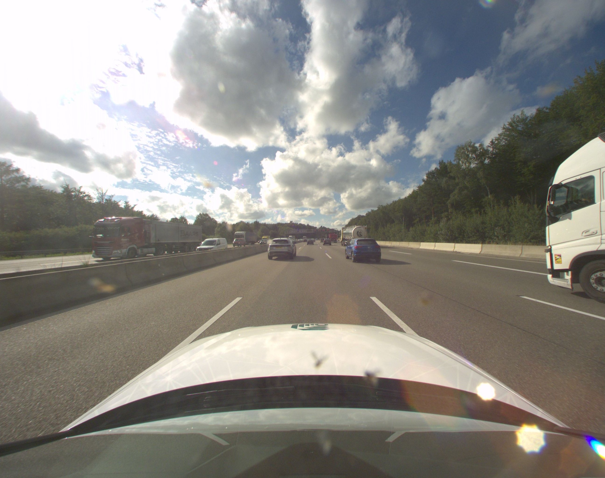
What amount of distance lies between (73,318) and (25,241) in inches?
1481

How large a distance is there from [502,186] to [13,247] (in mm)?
82220

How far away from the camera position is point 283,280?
836 centimetres

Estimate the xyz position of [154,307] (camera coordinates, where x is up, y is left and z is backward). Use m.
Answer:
(-1.62, 3.56, -5.29)

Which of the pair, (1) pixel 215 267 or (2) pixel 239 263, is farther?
(2) pixel 239 263

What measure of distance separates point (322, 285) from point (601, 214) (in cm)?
677

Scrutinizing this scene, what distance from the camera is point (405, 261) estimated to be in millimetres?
14726

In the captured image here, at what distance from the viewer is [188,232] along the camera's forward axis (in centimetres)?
2994

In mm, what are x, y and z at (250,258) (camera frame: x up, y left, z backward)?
(-1702, 4684, -18968)

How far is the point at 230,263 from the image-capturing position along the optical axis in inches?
578

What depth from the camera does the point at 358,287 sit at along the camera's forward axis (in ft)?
22.7

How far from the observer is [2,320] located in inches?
174

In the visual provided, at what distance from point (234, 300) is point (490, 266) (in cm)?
1235

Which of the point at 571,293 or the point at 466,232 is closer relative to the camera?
the point at 571,293

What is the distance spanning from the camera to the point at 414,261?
1456 centimetres

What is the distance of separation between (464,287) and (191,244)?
1231 inches

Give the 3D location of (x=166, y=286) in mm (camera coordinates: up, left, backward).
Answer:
(-1649, 4787, -7734)

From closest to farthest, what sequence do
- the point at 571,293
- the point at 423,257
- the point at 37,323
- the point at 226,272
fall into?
the point at 37,323 < the point at 571,293 < the point at 226,272 < the point at 423,257

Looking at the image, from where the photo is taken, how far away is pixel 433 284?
735 cm

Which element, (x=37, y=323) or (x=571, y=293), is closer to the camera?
(x=37, y=323)

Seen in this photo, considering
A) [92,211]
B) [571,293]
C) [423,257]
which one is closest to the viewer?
[571,293]

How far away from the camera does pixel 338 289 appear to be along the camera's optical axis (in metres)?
6.79

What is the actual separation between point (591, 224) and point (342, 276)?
663 cm
